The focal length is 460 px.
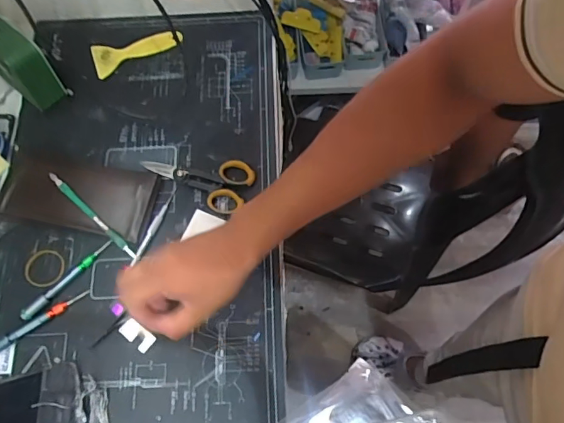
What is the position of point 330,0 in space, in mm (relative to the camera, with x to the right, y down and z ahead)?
(121, -532, 1164)

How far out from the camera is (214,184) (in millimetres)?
555

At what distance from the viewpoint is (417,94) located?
1.165ft

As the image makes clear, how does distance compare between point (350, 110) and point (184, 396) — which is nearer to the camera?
point (350, 110)

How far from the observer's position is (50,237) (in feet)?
1.792

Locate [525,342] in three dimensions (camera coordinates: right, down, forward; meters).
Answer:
(0.250, 0.134, 0.475)

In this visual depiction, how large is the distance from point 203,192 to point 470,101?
31.9 cm

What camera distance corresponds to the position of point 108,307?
0.518 m

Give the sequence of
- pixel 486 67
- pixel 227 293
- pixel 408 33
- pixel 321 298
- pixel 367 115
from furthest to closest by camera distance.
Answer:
1. pixel 321 298
2. pixel 408 33
3. pixel 227 293
4. pixel 367 115
5. pixel 486 67

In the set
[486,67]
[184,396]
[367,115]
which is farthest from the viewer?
[184,396]

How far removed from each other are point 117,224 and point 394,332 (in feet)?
3.023

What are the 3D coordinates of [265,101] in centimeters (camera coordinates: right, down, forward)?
(-2.2, -14.5, 61.1)

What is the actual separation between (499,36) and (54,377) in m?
0.515

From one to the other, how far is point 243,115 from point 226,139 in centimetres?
4.0

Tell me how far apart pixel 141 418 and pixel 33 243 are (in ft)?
0.784

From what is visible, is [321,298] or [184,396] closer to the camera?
[184,396]

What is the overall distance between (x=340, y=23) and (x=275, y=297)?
87.6 cm

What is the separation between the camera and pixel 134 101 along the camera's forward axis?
611 mm

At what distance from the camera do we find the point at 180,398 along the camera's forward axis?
1.581 feet

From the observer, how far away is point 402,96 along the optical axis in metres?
0.358

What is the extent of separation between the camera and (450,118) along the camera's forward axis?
368 mm

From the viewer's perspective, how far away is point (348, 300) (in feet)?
4.159

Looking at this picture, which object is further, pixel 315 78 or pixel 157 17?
pixel 315 78
